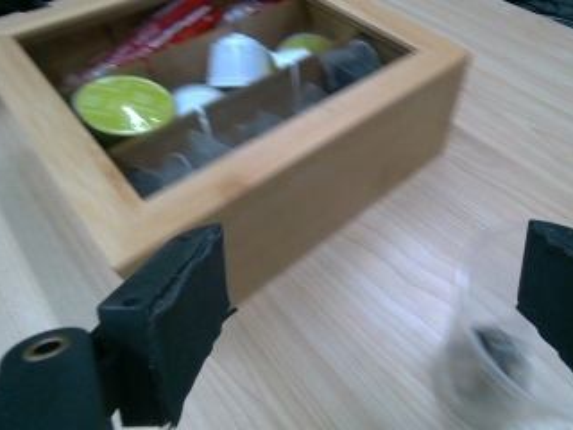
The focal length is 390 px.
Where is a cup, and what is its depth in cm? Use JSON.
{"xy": [240, 61], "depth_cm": 26.2}
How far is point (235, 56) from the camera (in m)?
0.261
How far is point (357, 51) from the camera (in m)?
0.259
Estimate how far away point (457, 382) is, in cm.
18.9
